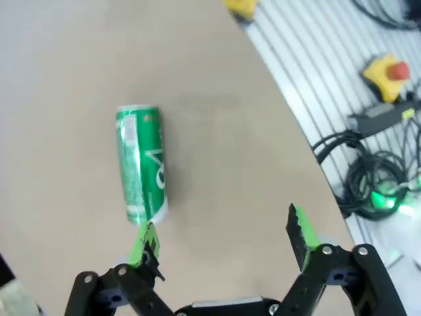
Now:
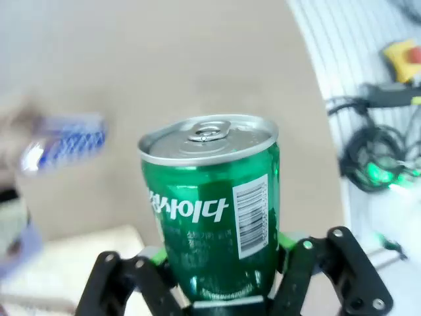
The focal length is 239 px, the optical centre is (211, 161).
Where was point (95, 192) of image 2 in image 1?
hidden
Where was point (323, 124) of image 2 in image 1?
[323, 189]
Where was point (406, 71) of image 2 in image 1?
[391, 89]
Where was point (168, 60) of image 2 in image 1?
hidden
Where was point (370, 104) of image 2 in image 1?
[361, 135]
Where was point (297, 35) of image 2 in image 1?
[278, 102]
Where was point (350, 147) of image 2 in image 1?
[350, 183]
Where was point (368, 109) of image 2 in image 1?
[361, 141]
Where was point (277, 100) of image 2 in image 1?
[270, 180]
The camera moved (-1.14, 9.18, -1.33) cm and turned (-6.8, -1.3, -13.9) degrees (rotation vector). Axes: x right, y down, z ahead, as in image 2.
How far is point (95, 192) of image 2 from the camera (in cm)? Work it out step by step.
Same point in image 1: hidden, so can't triangulate
Depth by eye ≈ 37.1 cm
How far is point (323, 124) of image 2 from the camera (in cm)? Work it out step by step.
Same point in image 1: (323, 189)
Lens distortion: too large to triangulate
Depth by eye ≈ 31.2 cm
